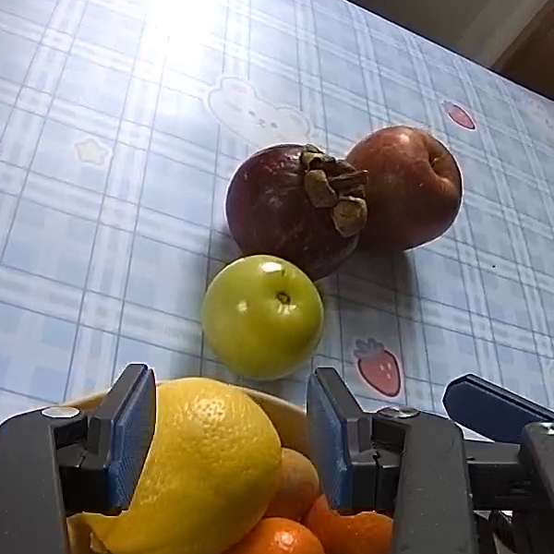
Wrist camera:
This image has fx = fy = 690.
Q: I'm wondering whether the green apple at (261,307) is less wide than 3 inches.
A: yes
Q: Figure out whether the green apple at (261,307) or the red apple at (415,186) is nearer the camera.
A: the green apple
